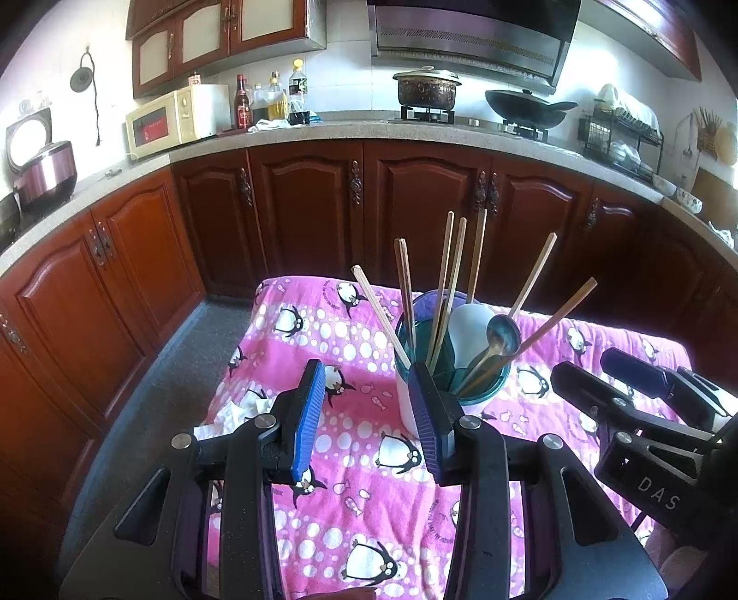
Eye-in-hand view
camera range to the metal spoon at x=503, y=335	24 centimeters
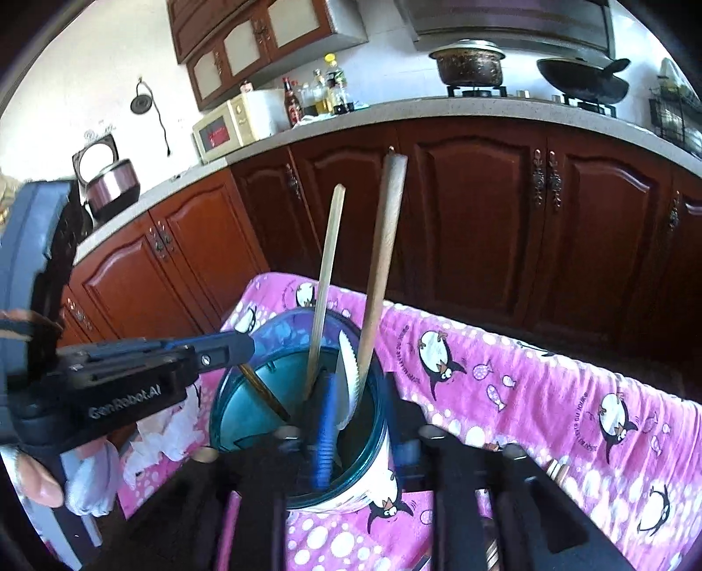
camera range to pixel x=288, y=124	116 centimeters
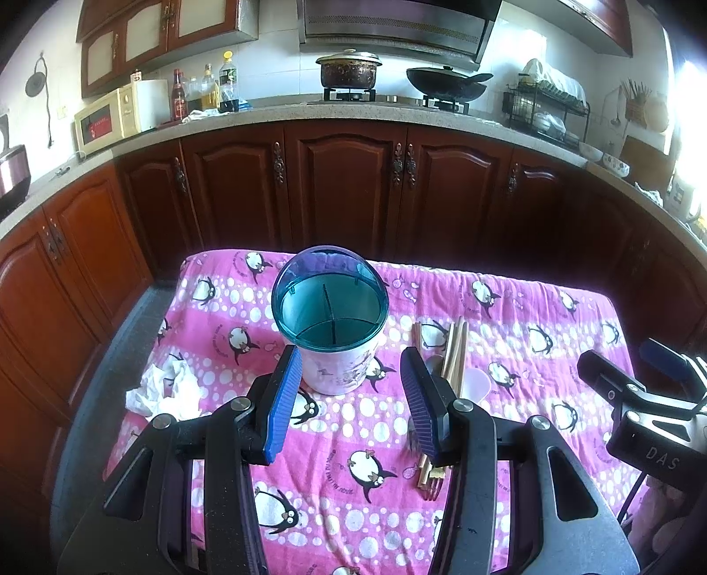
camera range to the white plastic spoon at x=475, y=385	32 centimeters
